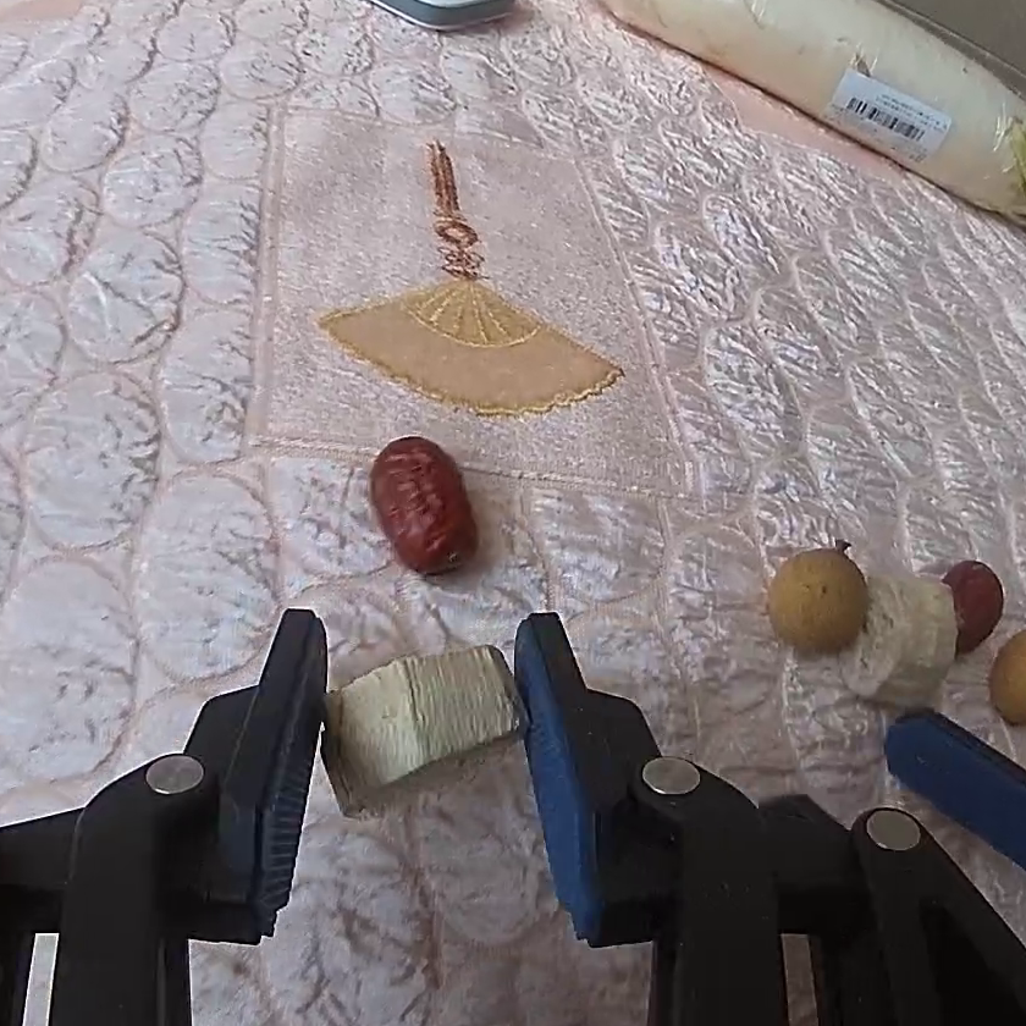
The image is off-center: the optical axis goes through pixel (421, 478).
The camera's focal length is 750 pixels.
What is the 3D position of the pale sugarcane chunk relative to the camera, given as x, y, z in inches with axes x right, y up, z backward?
(0.0, -1.4, -3.8)
Give me the signed offset of the red date from the camera along each of the axes x right, y up, z backward, in inches.
(0.1, -0.4, -5.7)
